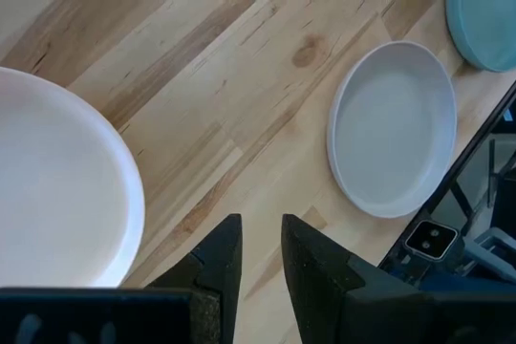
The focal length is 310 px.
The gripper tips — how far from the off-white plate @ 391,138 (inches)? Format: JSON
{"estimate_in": 11.7}
